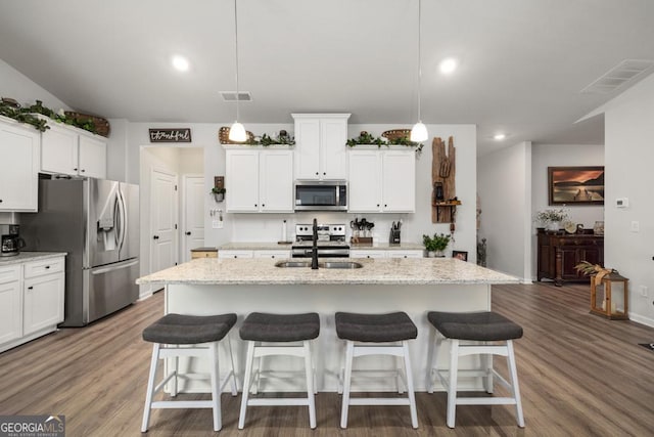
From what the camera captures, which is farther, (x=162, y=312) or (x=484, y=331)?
(x=162, y=312)

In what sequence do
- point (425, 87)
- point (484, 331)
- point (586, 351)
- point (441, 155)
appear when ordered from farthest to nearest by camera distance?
point (441, 155) → point (425, 87) → point (586, 351) → point (484, 331)

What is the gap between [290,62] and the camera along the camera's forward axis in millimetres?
3443

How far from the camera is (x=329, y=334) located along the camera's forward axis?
2164 millimetres

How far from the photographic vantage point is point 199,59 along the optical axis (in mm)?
3385

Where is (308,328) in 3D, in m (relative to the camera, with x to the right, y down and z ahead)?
(-0.11, 0.64, 1.78)

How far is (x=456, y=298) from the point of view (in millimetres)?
2184

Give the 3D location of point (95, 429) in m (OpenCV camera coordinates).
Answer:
(-1.39, 1.26, 1.81)

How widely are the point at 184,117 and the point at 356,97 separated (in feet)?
8.30

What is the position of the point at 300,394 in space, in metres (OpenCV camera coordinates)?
(-0.18, 1.25, 2.15)

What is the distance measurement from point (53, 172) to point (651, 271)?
7125 millimetres

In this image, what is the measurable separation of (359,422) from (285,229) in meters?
3.07

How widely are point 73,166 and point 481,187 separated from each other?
7.54m

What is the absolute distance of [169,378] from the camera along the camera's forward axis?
6.66 feet

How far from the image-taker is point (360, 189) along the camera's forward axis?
428 cm

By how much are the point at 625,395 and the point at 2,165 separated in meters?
5.67

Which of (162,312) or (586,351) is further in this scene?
(162,312)

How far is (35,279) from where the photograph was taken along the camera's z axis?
3.08 m

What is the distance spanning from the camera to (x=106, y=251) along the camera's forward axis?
147 inches

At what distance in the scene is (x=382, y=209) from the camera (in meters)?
4.29

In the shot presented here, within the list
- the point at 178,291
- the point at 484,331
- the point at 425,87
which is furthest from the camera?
the point at 425,87

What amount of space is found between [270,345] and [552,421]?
1820 millimetres

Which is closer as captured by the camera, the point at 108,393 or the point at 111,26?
the point at 108,393
